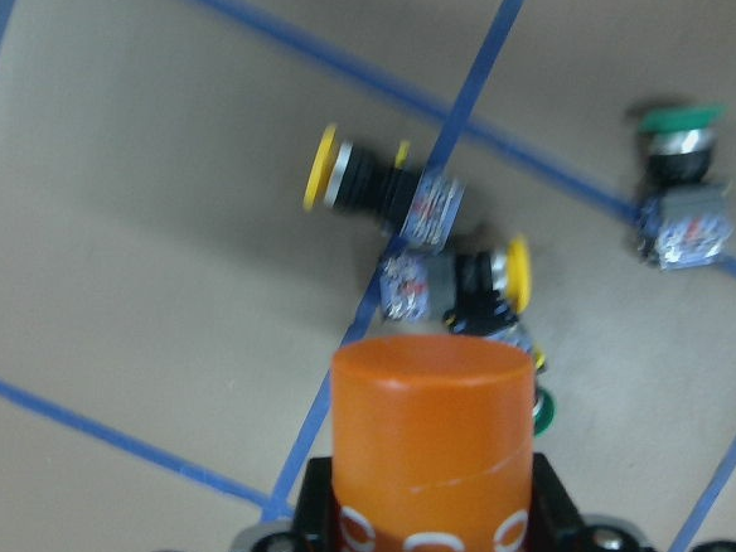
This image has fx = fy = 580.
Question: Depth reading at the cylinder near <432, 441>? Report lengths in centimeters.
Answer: 11.8

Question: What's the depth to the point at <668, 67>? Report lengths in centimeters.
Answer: 29.6

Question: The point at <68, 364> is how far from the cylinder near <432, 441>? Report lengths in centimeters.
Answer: 30.9

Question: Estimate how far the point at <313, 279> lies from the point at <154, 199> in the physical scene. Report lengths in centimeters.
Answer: 10.2

